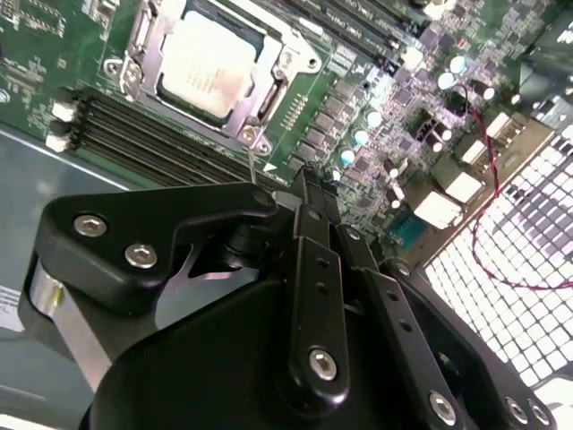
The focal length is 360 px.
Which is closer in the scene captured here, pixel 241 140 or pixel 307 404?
pixel 307 404

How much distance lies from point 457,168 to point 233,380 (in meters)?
0.180

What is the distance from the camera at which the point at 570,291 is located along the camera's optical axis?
0.442 feet

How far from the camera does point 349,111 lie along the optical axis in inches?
7.93

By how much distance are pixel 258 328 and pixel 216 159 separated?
160mm

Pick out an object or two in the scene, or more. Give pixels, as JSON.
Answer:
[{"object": "thin red wire", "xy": [491, 162]}]

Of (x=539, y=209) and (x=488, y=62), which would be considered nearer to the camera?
(x=539, y=209)

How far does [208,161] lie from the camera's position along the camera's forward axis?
219 millimetres

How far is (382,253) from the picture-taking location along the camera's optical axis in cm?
23.2

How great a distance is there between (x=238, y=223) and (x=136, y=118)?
138 millimetres

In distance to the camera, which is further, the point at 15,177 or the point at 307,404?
the point at 15,177

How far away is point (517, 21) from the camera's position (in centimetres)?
17.8

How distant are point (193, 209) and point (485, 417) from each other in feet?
0.272

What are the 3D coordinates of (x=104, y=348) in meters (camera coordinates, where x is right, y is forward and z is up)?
(-0.032, 0.062, -0.024)

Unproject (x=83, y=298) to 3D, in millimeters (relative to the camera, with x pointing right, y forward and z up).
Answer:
(-39, 69, -17)

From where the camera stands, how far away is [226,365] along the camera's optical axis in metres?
0.062

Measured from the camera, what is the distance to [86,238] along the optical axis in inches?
2.68

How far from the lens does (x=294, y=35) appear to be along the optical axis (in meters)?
0.181
